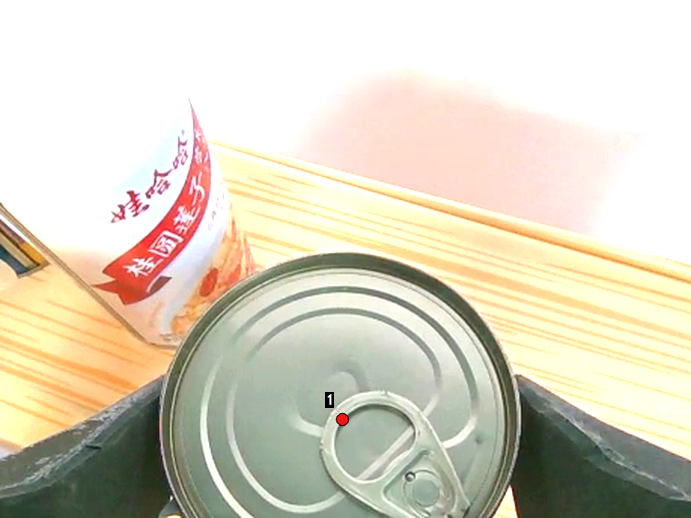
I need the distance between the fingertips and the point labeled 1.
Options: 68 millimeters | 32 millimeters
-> 32 millimeters
